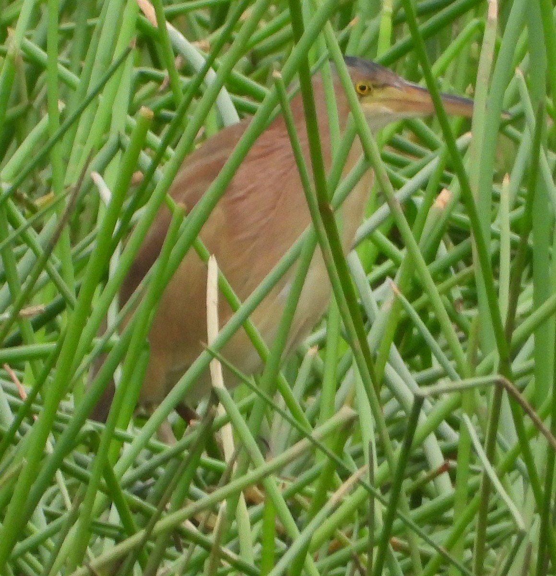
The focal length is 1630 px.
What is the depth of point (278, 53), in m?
0.895
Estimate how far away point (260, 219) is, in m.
0.804
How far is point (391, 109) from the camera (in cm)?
79.6
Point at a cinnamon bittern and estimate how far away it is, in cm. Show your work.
Position in the image: (259, 229)
Opposite edges: (104, 416), (386, 71)
Apparent span = sqrt((386 - 104)^2 + (416 - 71)^2) = 446 px
True span: about 22.0 cm
Distance from the camera = focal length * true span / apparent span = 1630 * 22.0 / 446 = 80.4 cm
